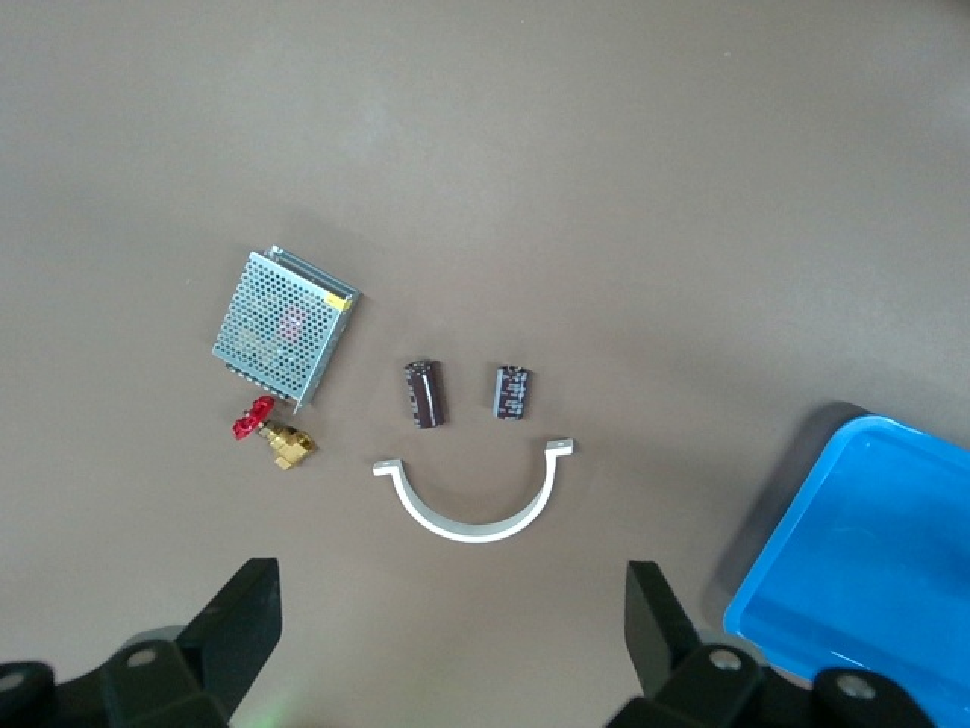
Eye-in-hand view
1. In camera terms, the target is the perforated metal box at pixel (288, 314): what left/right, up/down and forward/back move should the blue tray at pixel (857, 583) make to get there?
0.553 m left, 0.263 m up and 0.030 m back
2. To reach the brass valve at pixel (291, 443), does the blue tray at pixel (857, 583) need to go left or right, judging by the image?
left
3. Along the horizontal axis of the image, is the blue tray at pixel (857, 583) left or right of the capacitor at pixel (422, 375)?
right
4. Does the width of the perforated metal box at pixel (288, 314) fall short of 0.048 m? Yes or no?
no
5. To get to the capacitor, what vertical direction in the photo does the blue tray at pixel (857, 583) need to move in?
up
